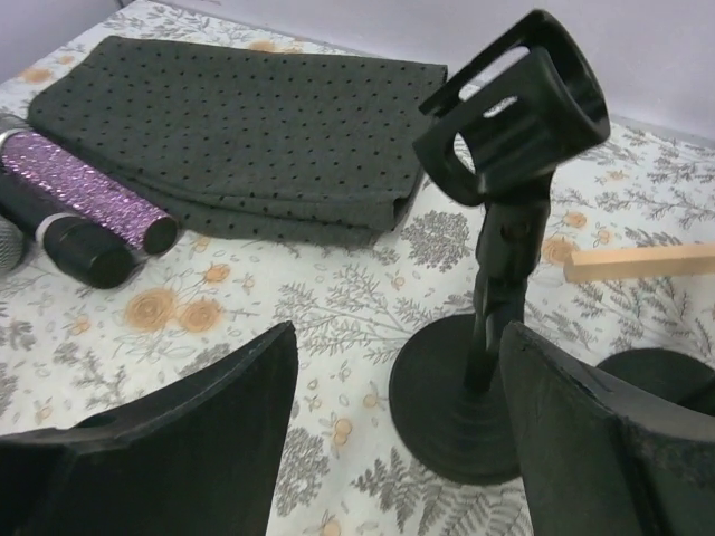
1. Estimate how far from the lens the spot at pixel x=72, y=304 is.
15.5 inches
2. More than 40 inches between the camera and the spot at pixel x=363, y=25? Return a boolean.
False
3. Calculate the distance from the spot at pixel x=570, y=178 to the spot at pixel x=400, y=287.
7.5 inches
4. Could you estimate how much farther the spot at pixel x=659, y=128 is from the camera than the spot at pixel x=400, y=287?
2.9 inches
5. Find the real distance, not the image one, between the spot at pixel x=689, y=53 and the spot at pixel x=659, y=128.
2.7 inches
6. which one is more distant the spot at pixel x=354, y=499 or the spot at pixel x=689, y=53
The spot at pixel x=689, y=53
